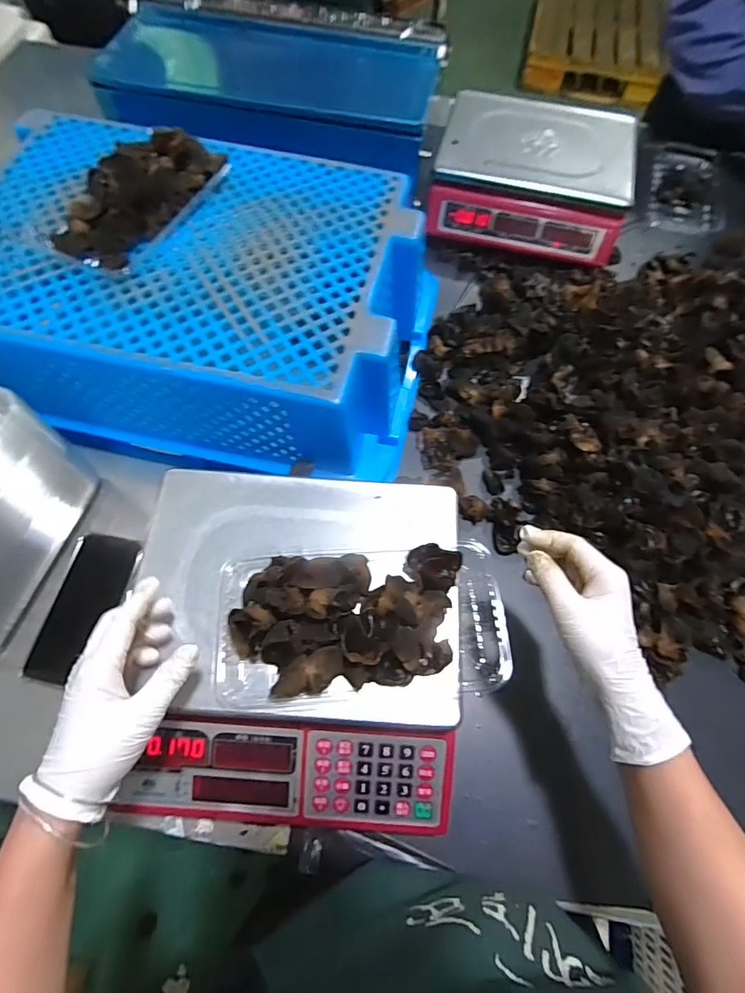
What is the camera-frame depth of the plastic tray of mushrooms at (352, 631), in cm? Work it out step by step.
Edges: (224, 633), (505, 618)
Physical size parallel to the image plane ~ 23.5 cm
Size in the image = sqrt((505 - 224)**2 + (633 - 618)**2) = 281 px
Focal length ~ 470 px
Distance = focal length * physical size / size in the image = 470 * 23.5 / 281 = 39.3 cm
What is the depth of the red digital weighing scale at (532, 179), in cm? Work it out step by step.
Edges: (434, 161), (633, 195)
Physical size parallel to the image plane ~ 32.7 cm
Size in the image = sqrt((633 - 434)**2 + (195 - 161)**2) = 202 px
Distance = focal length * physical size / size in the image = 470 * 32.7 / 202 = 76.1 cm
